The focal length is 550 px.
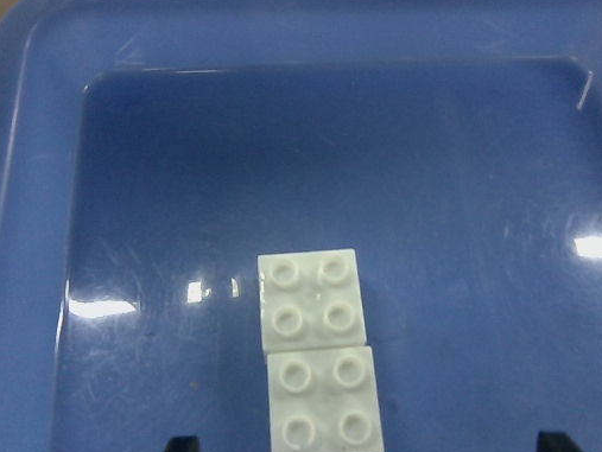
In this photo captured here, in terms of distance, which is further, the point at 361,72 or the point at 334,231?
the point at 361,72

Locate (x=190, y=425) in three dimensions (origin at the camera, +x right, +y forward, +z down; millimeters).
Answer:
(-35, 174, 63)

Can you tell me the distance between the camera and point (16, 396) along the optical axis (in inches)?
6.55

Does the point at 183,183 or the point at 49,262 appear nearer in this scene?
the point at 49,262

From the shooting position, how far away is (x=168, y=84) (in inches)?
9.22

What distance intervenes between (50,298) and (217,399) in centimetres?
6.7

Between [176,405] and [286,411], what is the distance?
4.1cm

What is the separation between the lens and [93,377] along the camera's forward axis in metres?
0.180

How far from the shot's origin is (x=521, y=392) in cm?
18.0

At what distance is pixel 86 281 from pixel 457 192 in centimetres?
14.1

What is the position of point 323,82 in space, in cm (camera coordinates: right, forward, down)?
(1.0, 23.6, -6.1)

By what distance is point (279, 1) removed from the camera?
22.1 cm

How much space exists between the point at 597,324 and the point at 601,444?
0.041m

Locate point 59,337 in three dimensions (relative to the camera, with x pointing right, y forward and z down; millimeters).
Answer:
(-80, 186, 37)

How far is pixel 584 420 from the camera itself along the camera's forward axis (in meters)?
0.176

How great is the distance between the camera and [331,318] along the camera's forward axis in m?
0.169

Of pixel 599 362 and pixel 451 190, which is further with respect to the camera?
pixel 451 190

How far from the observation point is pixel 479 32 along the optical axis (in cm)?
23.6

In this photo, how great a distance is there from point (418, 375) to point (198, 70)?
0.152 m

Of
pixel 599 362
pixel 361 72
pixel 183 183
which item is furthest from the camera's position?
pixel 361 72

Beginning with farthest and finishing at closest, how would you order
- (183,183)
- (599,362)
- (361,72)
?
(361,72) > (183,183) > (599,362)

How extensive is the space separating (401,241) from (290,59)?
0.307 ft

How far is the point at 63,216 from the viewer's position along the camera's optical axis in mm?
204
